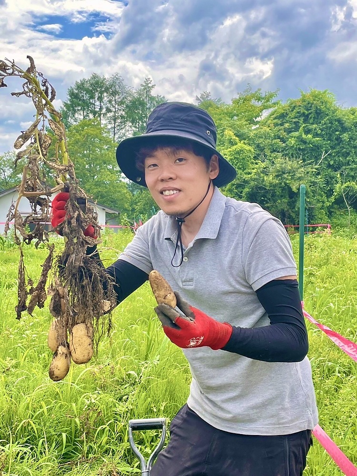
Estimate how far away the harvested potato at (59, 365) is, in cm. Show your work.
Edge pixels: (66, 347), (54, 381)
Physical size ≈ 13.0 cm
Size in pixels = √((66 - 54)² + (381 - 347)²) = 36 px
Focal length ≈ 400 px
Depth = focal length · physical size / size in pixels = 400 · 13.0 / 36 = 144.4 cm
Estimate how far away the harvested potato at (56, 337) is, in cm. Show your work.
Edge pixels: (60, 319), (52, 352)
Physical size ≈ 12.6 cm
Size in pixels = √((60 - 52)² + (352 - 319)²) = 34 px
Depth = focal length · physical size / size in pixels = 400 · 12.6 / 34 = 148.2 cm
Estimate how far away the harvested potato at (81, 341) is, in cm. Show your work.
Edge pixels: (79, 323), (82, 364)
Physical size ≈ 14.6 cm
Size in pixels = √((82 - 79)² + (364 - 323)²) = 41 px
Depth = focal length · physical size / size in pixels = 400 · 14.6 / 41 = 142.4 cm
